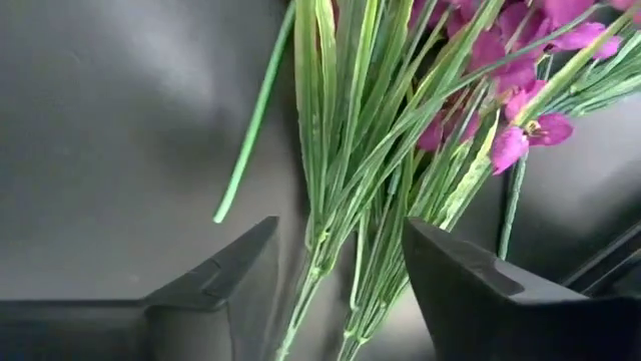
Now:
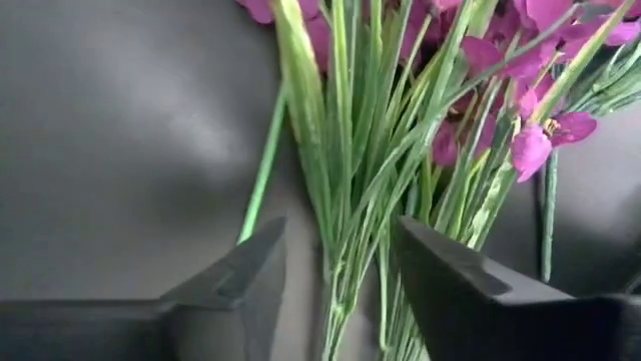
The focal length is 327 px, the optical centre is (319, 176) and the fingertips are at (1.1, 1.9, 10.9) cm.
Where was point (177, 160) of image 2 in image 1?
[172, 111]
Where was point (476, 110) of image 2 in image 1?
[465, 102]
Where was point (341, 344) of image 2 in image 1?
[311, 300]
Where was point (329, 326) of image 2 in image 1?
[304, 286]
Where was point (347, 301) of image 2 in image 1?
[323, 264]
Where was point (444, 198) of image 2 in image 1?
[422, 181]
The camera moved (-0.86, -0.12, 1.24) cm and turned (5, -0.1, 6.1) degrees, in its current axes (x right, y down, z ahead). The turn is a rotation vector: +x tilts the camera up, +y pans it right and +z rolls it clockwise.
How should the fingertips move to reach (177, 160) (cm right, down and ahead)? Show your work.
In image 1: (172, 111)
Lens distortion: small
Corrected for the turn = (172, 111) rotated by (-5, 0.1, -6.1) degrees = (170, 156)
Parallax in x = 170 - 177 = -7 px, too small to triangulate
Depth ≈ 14.0 cm
Right of the camera = (x - centre x) × depth / focal length = (177 - 319) × 14.0 / 327 = -6.1 cm
Down from the camera = (y - centre y) × depth / focal length = (160 - 176) × 14.0 / 327 = -0.7 cm
From the fingertips = (right, down, depth) - fingertips = (-6.1, -0.7, 14.0) - (1.1, 1.9, 10.9) = (-7.2, -2.6, 3.1) cm
Between the fingers? no
